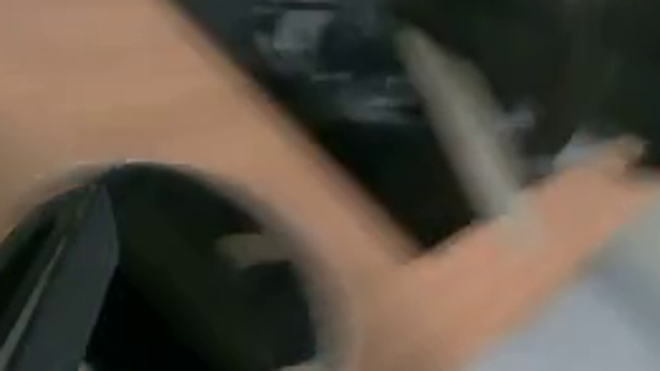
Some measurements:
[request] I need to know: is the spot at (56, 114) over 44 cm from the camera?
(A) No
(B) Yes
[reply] B
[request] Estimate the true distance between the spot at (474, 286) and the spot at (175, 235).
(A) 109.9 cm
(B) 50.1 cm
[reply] B
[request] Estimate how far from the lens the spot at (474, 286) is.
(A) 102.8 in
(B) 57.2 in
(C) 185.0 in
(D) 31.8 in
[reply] D
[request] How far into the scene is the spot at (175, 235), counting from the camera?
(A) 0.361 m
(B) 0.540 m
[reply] A
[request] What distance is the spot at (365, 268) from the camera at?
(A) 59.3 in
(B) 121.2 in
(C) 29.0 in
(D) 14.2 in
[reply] C
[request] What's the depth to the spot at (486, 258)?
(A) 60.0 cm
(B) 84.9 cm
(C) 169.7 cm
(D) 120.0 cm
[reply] B
